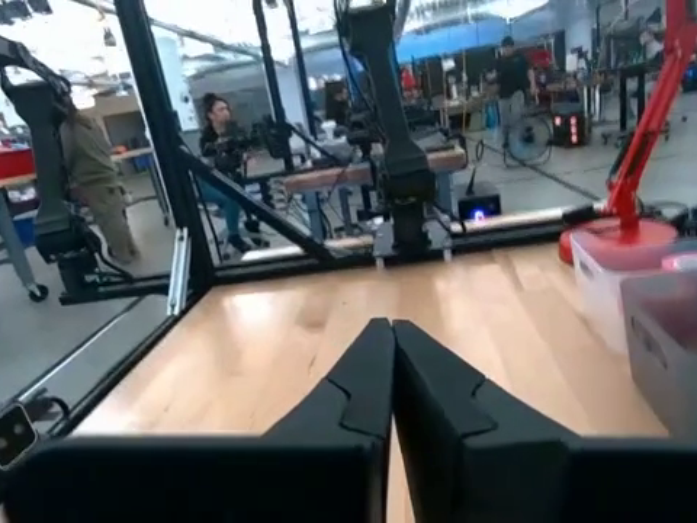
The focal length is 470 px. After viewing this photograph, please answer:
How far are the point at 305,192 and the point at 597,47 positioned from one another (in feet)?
12.901

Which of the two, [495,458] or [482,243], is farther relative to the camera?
[482,243]

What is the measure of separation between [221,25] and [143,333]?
416.0cm

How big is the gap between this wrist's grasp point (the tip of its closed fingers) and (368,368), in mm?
31

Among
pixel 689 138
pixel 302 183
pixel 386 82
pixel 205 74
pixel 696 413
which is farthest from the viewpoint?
pixel 689 138

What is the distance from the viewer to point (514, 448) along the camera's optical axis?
53 millimetres

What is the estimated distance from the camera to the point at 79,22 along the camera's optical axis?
422.1 cm

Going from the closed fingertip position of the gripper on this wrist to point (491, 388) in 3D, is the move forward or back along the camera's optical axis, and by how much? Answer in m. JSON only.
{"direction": "back", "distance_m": 0.037}

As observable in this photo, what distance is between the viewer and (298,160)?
2.518m

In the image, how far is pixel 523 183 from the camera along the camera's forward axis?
13.248 feet

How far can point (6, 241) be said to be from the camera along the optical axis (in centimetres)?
382.6

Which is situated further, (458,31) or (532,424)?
(458,31)

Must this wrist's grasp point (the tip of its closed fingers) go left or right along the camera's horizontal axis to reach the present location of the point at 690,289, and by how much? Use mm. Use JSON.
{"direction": "right", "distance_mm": 268}

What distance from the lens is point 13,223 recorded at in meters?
3.992

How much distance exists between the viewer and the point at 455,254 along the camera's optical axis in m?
0.753

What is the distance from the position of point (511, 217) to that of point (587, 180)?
3418 mm

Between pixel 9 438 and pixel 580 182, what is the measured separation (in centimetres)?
406.2

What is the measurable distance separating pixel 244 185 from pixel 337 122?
1.070 m

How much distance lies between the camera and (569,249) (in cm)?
64.2

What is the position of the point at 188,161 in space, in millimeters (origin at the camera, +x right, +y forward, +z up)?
(-258, 758, 160)

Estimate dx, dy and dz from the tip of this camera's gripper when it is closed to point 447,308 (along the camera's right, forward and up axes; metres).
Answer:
(0.110, 0.467, -0.039)

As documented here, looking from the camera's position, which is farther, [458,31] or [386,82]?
[458,31]

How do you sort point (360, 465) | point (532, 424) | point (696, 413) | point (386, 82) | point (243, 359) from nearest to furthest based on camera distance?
point (360, 465) → point (532, 424) → point (696, 413) → point (243, 359) → point (386, 82)

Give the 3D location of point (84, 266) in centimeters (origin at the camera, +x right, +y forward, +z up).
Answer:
(-47.9, 85.4, -0.9)

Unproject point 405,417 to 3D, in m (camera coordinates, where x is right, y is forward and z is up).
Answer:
(0.011, 0.090, -0.030)

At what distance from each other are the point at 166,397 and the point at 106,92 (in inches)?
189.66

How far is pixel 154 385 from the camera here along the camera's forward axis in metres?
0.522
